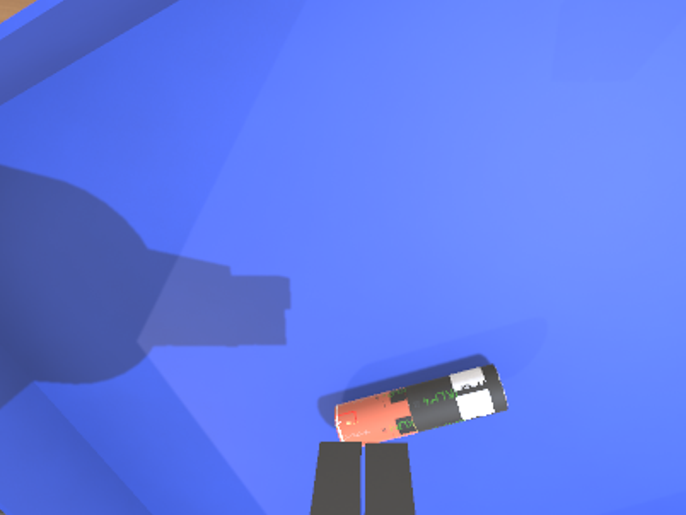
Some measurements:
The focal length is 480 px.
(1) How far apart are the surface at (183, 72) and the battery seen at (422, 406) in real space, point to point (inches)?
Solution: 5.5 inches
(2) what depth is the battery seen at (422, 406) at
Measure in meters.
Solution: 0.176 meters
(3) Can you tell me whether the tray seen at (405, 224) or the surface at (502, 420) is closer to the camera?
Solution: the tray seen at (405, 224)
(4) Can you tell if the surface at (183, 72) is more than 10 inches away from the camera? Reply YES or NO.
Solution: NO
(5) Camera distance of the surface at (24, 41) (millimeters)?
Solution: 121 millimeters
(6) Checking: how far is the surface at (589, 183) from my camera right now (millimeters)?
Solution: 161 millimeters
